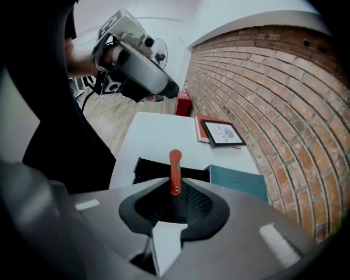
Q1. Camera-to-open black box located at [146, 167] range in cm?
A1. 21.8

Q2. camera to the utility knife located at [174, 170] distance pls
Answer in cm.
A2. 11.4

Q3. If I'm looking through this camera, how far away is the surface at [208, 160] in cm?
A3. 29.3

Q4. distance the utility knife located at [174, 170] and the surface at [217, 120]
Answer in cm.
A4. 40.3

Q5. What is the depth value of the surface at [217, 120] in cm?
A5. 41.6

